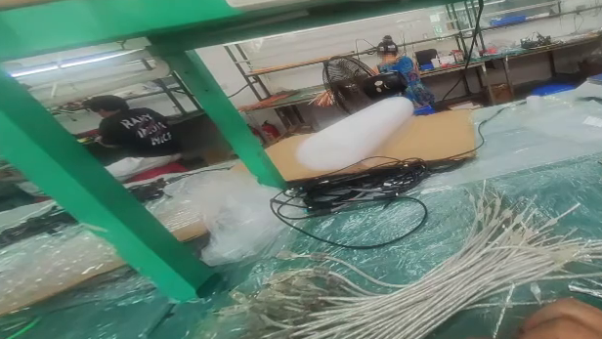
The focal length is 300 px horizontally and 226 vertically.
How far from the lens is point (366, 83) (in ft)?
4.494

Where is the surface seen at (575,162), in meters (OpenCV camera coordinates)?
(0.546, 0.005, 0.492)

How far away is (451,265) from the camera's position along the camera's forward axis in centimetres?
40.7

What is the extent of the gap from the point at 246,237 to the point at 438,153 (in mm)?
462

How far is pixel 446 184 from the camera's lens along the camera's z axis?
0.630m

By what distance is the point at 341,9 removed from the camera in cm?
55.7

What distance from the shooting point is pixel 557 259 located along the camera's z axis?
0.326m

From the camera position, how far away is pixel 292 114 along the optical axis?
4653mm

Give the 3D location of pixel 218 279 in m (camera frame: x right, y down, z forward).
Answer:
(-0.110, 0.227, 0.660)

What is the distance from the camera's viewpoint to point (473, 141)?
0.755m

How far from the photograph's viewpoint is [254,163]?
88.0cm

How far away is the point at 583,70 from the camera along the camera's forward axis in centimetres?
236.2

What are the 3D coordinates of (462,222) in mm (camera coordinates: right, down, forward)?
(258, 129, 497)
